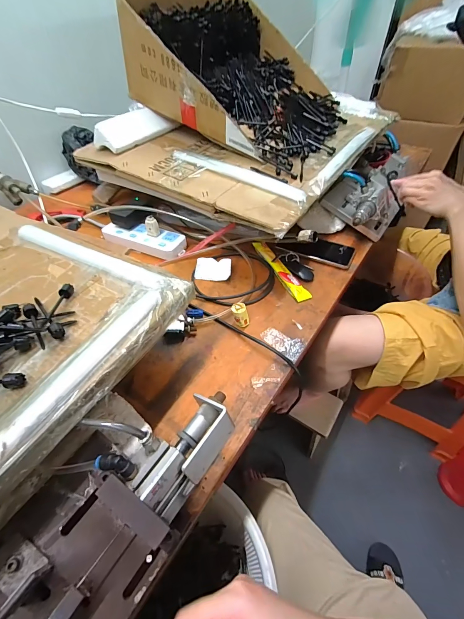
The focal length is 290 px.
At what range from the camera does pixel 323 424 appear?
0.920m

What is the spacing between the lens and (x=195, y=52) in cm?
67.0

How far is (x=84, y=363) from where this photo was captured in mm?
293

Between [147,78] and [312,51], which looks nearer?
[147,78]

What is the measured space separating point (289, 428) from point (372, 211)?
2.546 ft

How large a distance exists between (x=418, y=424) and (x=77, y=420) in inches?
44.11

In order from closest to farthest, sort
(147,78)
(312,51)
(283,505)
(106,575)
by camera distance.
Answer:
(106,575) < (283,505) < (147,78) < (312,51)

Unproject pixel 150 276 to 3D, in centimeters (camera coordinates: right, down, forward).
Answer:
(-11.0, -4.3, 38.4)

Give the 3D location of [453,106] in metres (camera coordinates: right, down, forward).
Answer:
(1.140, -1.044, 1.535)

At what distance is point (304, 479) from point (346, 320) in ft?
2.273

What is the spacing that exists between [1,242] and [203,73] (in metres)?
0.606

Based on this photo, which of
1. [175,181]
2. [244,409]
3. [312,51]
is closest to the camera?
[244,409]

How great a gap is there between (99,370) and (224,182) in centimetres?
46.5

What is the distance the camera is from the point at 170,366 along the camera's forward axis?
0.457 m

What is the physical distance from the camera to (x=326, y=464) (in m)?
1.029

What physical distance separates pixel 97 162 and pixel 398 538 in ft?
4.565

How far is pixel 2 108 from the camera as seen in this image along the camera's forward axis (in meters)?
0.783

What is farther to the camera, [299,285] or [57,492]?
[299,285]

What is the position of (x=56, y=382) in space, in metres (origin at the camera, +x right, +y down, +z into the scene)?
(-0.174, 0.073, 0.278)

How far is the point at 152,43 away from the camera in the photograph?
0.604 meters

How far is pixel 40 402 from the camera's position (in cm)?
26.3

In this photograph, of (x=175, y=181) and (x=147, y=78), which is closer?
(x=175, y=181)

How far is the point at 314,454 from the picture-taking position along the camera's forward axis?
41.20 inches
